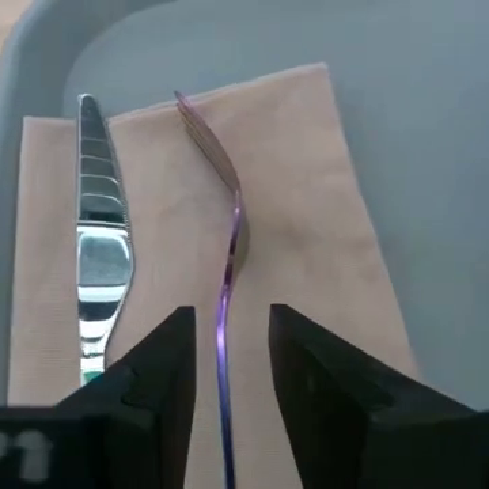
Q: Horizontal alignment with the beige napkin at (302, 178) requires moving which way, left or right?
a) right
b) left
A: a)
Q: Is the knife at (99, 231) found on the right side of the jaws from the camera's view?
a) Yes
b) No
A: b)
